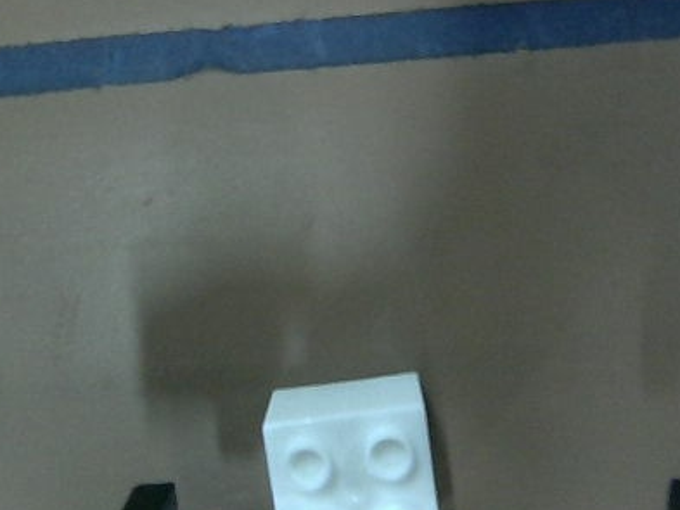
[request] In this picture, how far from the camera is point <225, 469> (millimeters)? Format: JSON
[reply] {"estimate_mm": 185}
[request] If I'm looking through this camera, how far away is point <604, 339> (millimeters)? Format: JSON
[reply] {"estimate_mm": 176}
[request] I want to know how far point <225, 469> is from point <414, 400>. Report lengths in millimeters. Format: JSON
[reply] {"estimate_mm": 50}
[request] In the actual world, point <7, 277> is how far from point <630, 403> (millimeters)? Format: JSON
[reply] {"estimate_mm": 140}
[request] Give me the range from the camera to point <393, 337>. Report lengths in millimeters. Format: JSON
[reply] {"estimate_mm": 178}
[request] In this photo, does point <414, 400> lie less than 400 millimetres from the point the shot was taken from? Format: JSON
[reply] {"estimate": true}
